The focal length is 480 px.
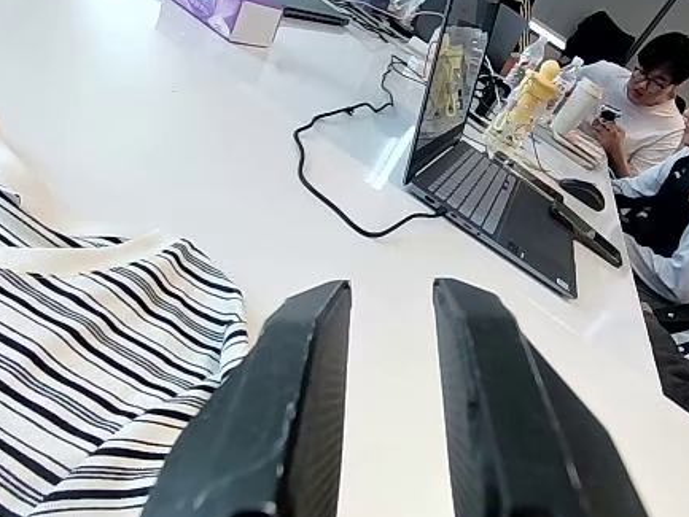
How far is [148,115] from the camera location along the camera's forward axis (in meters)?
0.431

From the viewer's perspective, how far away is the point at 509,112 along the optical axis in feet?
2.981

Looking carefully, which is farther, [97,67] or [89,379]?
[97,67]

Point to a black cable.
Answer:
(299,169)

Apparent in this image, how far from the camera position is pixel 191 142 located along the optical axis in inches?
16.94

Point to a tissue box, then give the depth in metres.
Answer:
[223, 5], 0.662 metres

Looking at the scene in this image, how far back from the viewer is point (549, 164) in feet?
3.394

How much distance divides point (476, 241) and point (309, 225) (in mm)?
224

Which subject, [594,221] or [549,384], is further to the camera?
[594,221]

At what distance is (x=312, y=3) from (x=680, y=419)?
1003 millimetres

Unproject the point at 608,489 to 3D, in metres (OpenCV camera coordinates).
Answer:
(0.030, 0.026, 0.051)

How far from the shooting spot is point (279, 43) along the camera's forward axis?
76.9 cm

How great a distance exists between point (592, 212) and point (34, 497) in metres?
0.976

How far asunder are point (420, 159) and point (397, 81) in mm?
401

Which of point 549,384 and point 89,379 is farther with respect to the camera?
point 89,379

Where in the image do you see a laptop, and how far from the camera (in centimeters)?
(506, 196), 70.2 centimeters

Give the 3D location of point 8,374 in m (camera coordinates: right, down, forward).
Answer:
(-0.138, 0.048, 0.218)

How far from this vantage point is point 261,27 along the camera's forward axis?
2.311 feet

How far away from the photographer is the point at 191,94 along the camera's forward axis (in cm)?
49.6

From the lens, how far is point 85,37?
1.607ft
